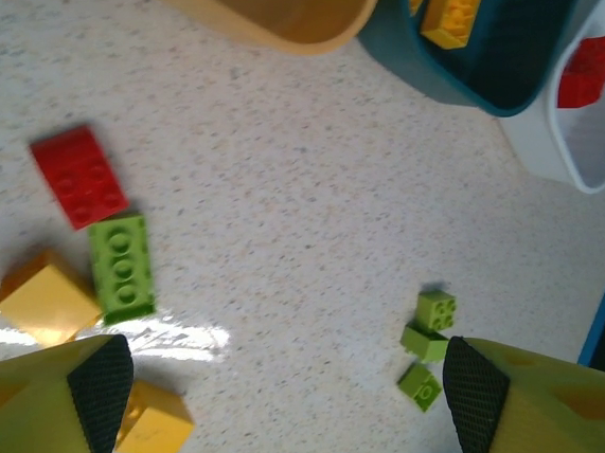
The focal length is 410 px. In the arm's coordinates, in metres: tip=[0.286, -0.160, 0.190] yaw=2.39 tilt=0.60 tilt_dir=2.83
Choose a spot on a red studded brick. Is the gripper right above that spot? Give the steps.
Red studded brick: at (79, 175)
Where the gripper would land: (129, 203)
Error right in the picture ≈ -0.026 m
Error up in the picture ≈ 0.022 m
Picture right, in the arm's axes = (cos(yaw), sin(yaw)) = (cos(2.39), sin(2.39)) = (-0.731, 0.683)
Picture up, in the arm's axes = (-sin(yaw), cos(yaw)) = (-0.683, -0.731)
Move = error right · picture right + error up · picture up = -0.026 · (-0.731, 0.683) + 0.022 · (-0.683, -0.731) = (0.004, -0.034) m
Goal = tip + move = (0.286, -0.160) + (0.004, -0.034) = (0.290, -0.194) m
Length of the move = √(0.004² + (-0.034)²) = 0.034 m
Lined up (within 0.02 m)? 0.034 ≥ 0.02, so no
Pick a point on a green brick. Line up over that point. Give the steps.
Green brick: at (121, 268)
Where the gripper would land: (129, 203)
Error right in the picture ≈ -0.009 m
Error up in the picture ≈ -0.036 m
Picture right, in the arm's axes = (cos(yaw), sin(yaw)) = (cos(2.39), sin(2.39)) = (-0.731, 0.683)
Picture up, in the arm's axes = (-sin(yaw), cos(yaw)) = (-0.683, -0.731)
Move = error right · picture right + error up · picture up = -0.009 · (-0.731, 0.683) + (-0.036) · (-0.683, -0.731) = (0.031, 0.020) m
Goal = tip + move = (0.286, -0.160) + (0.031, 0.020) = (0.317, -0.140) m
Length of the move = √(0.031² + 0.020²) = 0.037 m
Lined up before moving (within 0.02 m)? 0.037 ≥ 0.02, so no
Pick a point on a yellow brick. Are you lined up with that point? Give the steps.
Yellow brick: at (49, 303)
Where the gripper would land: (129, 203)
Error right in the picture ≈ -0.047 m
Error up in the picture ≈ -0.040 m
Picture right, in the arm's axes = (cos(yaw), sin(yaw)) = (cos(2.39), sin(2.39)) = (-0.731, 0.683)
Picture up, in the arm's axes = (-sin(yaw), cos(yaw)) = (-0.683, -0.731)
Move = error right · picture right + error up · picture up = -0.047 · (-0.731, 0.683) + (-0.040) · (-0.683, -0.731) = (0.062, -0.003) m
Goal = tip + move = (0.286, -0.160) + (0.062, -0.003) = (0.348, -0.163) m
Length of the move = √(0.062² + (-0.003)²) = 0.062 m
Lined up (within 0.02 m)? 0.062 ≥ 0.02, so no
